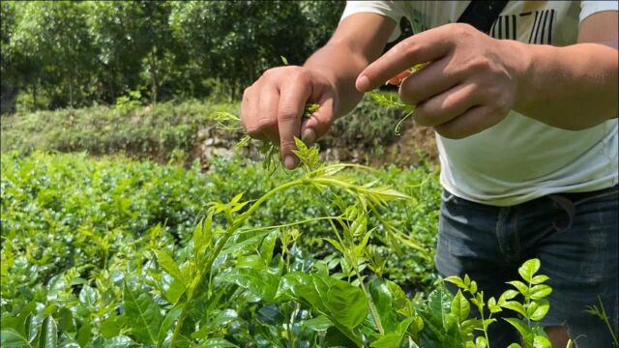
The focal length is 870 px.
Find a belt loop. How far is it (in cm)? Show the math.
Pixel: (566, 208)
Edges: (561, 195), (568, 228)
Size in the image = √((568 - 561)² + (228 - 195)²) = 34 px
True size ≈ 5.0 cm
Depth = focal length · true size / size in the image = 870 · 5.0 / 34 = 127.9 cm
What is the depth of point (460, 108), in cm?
84.4
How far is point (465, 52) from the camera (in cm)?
83.2
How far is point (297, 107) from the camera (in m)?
0.939
